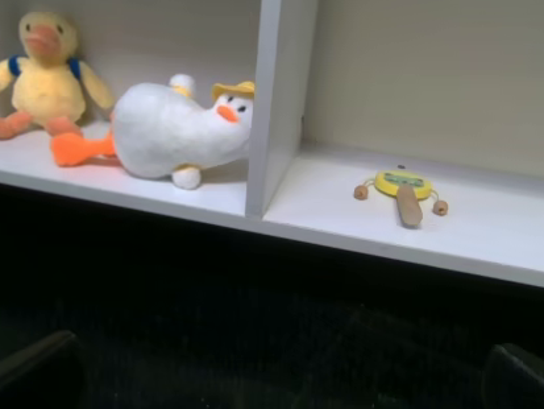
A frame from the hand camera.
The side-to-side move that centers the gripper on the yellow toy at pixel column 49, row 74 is 236 millimetres left.
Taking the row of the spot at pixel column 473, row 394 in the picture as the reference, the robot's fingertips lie above it.
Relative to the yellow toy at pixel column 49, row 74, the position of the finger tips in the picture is lower.
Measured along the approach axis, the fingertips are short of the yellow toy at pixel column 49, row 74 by 347 millimetres.
